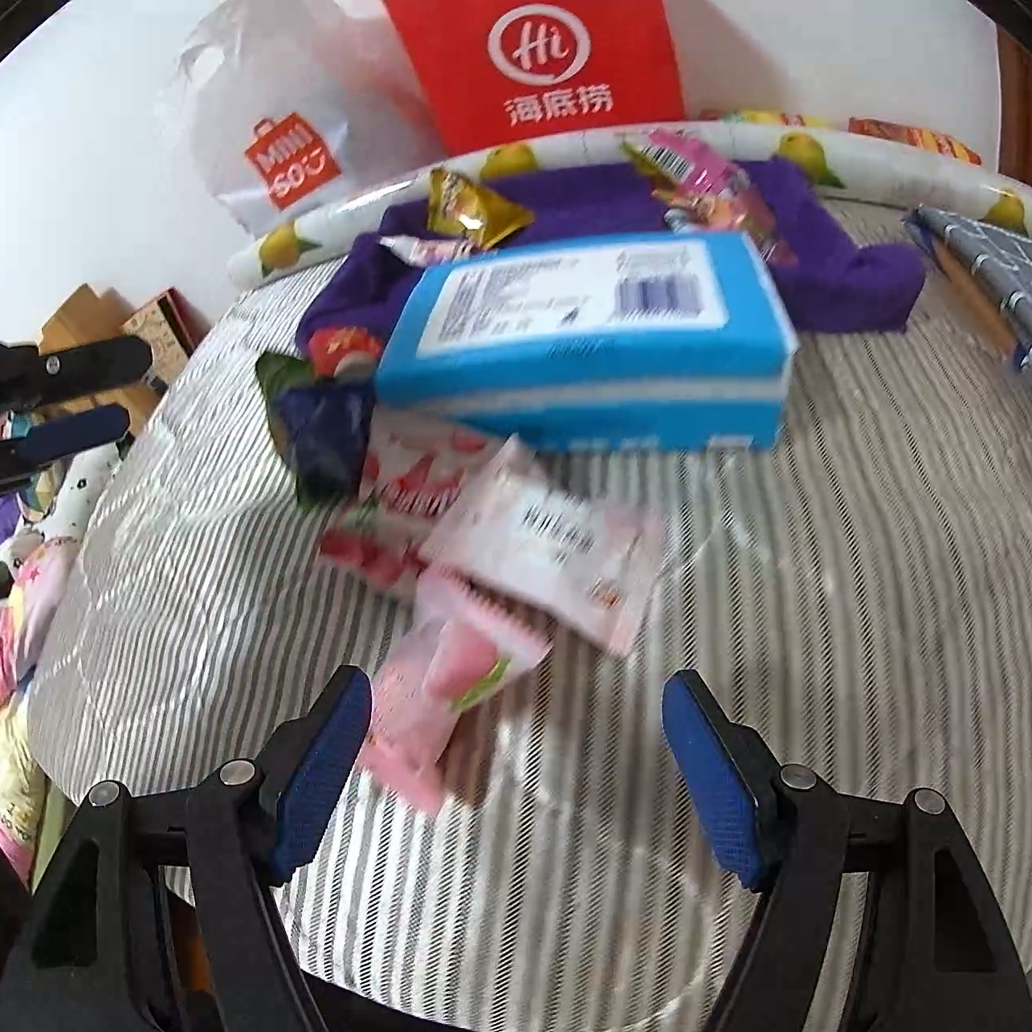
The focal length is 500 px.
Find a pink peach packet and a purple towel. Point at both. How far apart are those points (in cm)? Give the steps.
Pink peach packet: at (579, 560), depth: about 15.9 cm
Purple towel: at (842, 287), depth: about 18.0 cm
Difference in the image plane: about 19.3 cm
Depth difference = 18.0 - 15.9 = 2.1 cm
Total distance = sqrt(difference in the image plane^2 + depth difference^2) = sqrt(19.3^2 + 2.1^2) = 19.4 cm
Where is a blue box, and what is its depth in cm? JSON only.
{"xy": [646, 339], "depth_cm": 14.9}
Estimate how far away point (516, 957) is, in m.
0.113
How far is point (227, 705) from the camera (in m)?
0.187
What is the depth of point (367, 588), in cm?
19.7
